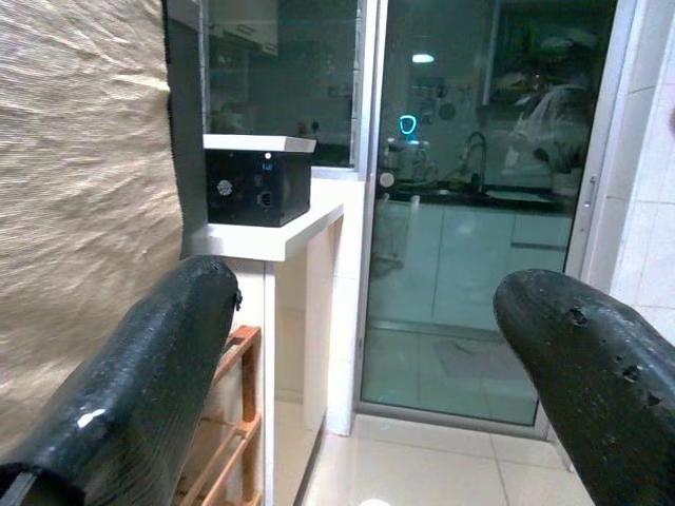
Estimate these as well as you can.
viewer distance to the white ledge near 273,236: 27.5 in
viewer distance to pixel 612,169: 36.8 in
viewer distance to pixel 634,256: 35.7 in
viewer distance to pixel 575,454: 3.0 in
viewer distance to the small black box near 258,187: 28.7 in
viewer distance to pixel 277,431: 31.6 in
